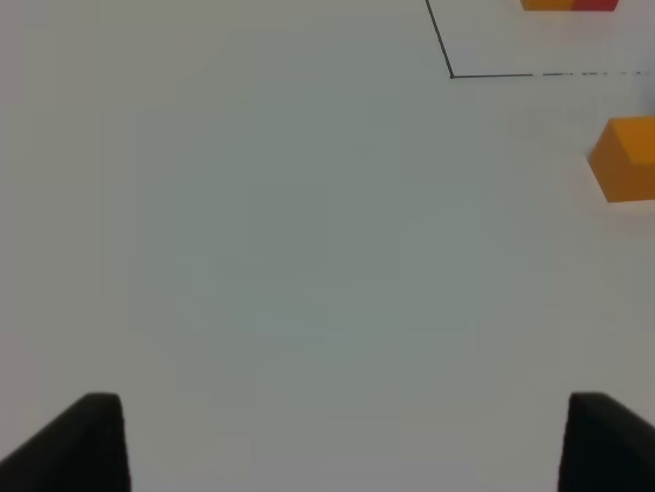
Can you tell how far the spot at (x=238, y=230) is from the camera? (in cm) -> That's 36.1 cm.
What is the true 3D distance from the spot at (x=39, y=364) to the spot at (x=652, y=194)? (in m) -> 0.315 m or so.
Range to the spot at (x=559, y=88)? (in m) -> The spot at (x=559, y=88) sits about 0.450 m away.
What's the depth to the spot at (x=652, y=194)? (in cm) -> 38.5 cm.
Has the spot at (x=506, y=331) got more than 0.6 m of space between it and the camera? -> no
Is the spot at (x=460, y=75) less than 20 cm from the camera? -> no
